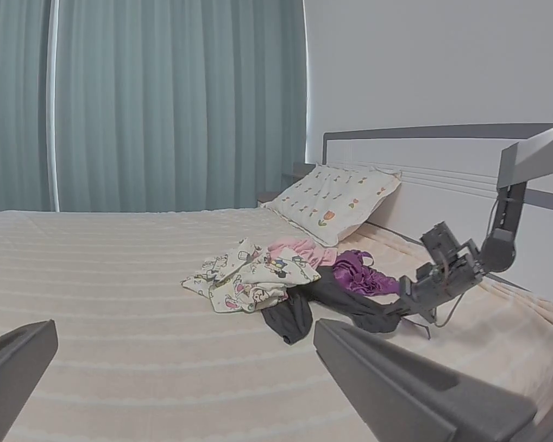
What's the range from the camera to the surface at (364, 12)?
about 1238 millimetres
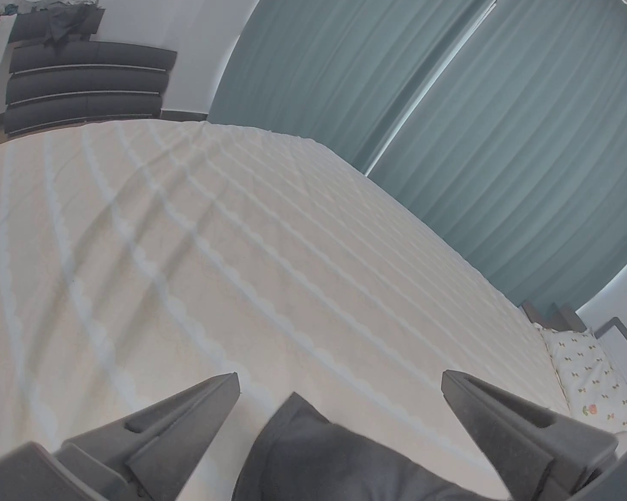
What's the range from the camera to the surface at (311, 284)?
about 306 millimetres
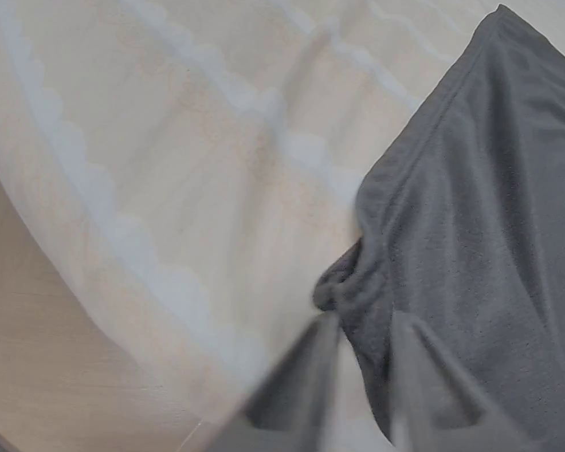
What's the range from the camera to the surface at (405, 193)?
about 124 millimetres
